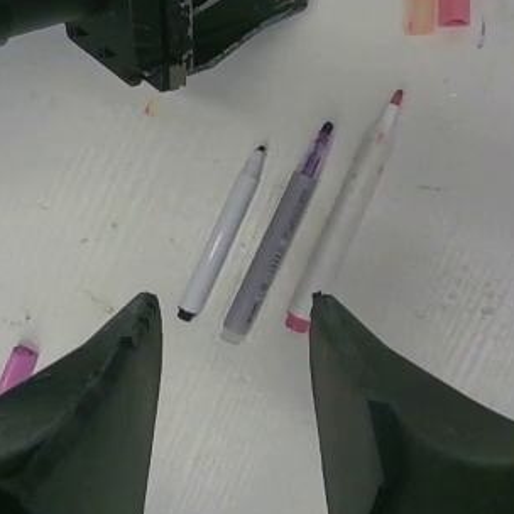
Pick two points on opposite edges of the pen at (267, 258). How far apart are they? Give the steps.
Physical size ≈ 10.6 cm
Edge pixels: (230, 340), (331, 124)
Apparent size = sqrt((331 - 230)^2 + (340 - 124)^2) = 238 px
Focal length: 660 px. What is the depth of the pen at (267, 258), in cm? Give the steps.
Depth = focal length * physical size / apparent size = 660 * 10.6 / 238 = 29.4 cm
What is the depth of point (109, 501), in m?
0.089
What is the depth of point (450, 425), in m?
0.076
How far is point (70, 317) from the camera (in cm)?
31.4
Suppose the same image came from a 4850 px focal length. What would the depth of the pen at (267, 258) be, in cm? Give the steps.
Depth = focal length * physical size / apparent size = 4850 * 10.6 / 238 = 216.0 cm
